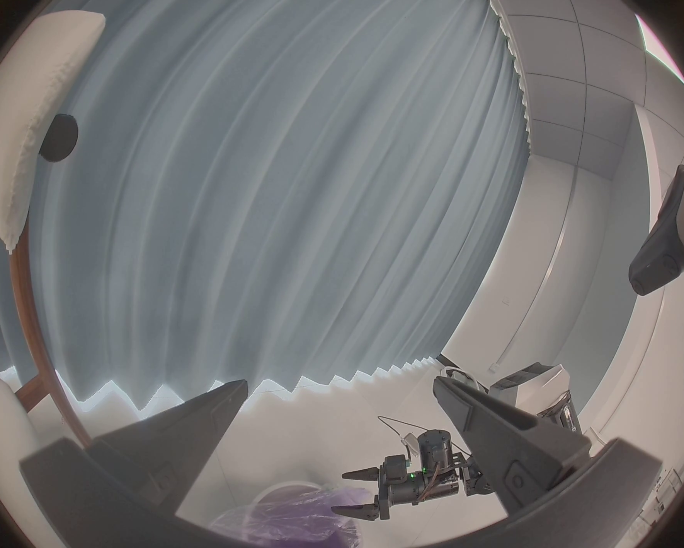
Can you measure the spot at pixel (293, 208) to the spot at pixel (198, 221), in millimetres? 249 mm
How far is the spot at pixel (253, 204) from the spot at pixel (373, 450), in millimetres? 1009 mm
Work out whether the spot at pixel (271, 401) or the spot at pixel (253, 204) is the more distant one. the spot at pixel (271, 401)
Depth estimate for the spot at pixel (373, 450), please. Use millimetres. 670 mm
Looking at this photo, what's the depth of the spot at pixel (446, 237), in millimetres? 1033 mm
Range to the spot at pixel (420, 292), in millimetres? 1105 mm
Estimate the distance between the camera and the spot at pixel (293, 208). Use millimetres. 535 mm
